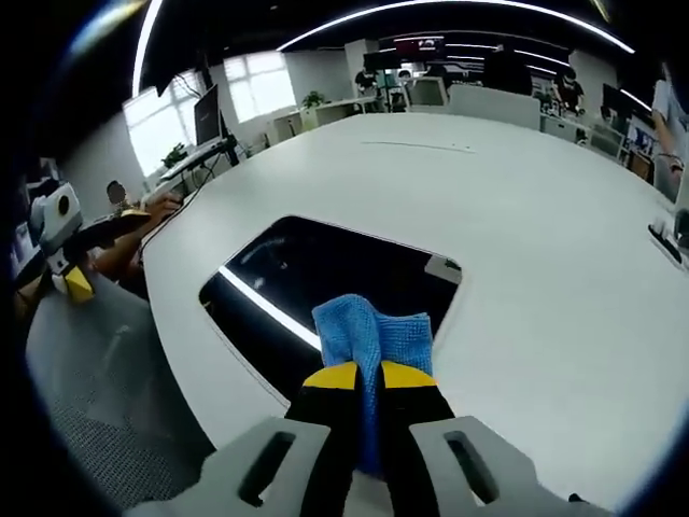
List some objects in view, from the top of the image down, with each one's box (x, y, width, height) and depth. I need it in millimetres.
black computer monitor: [194, 85, 27, 60]; 622 mm
green potted plant: [303, 90, 22, 20]; 3599 mm
white desk: [267, 96, 112, 49]; 4061 mm
black glossy tablet: [200, 216, 262, 184]; 185 mm

